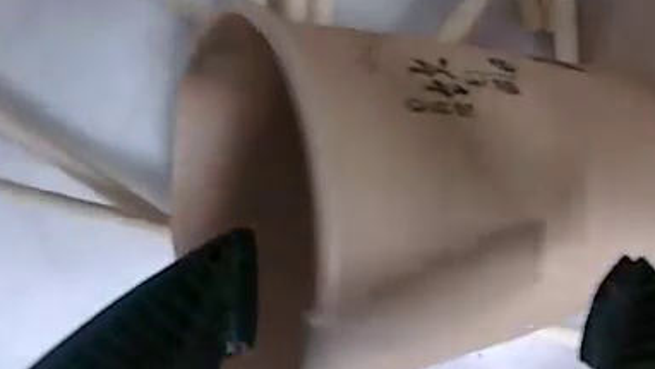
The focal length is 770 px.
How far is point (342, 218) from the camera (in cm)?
11.1
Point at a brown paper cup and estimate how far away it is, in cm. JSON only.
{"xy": [441, 196], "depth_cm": 12.1}
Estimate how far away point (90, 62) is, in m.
0.181
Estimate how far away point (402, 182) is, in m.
0.117
